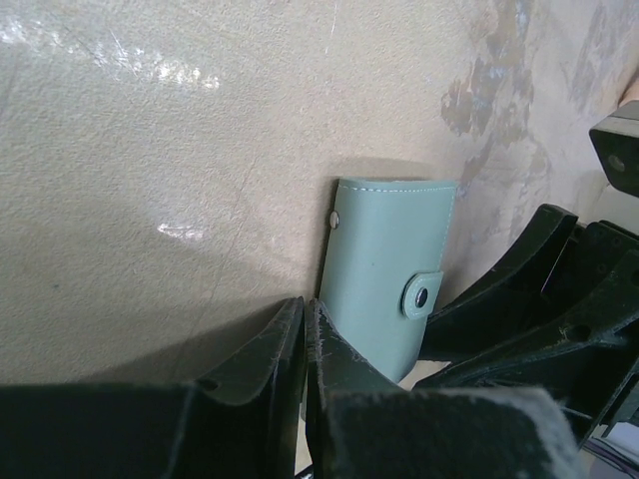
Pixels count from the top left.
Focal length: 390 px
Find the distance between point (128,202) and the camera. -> 9.5cm
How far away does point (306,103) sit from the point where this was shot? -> 12.6cm
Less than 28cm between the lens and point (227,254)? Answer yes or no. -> Yes
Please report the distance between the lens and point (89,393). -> 3.2cm
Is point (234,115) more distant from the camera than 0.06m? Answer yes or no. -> Yes
